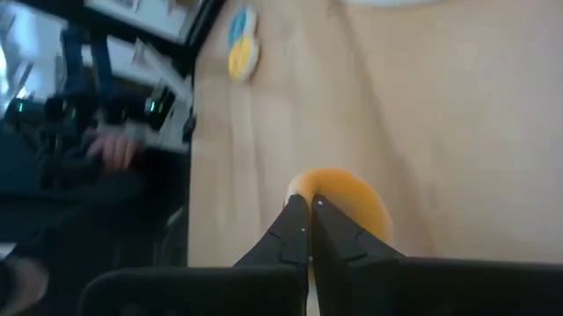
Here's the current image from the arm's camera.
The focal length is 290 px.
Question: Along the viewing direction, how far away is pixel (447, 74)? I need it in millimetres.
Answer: 134 mm

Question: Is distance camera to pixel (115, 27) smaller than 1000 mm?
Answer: Yes

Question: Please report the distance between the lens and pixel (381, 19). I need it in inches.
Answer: 6.9 in

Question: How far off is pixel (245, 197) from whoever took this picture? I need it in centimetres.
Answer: 28.1 cm

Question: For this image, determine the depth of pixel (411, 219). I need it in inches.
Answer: 5.3 in

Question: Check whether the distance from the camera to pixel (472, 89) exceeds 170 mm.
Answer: No

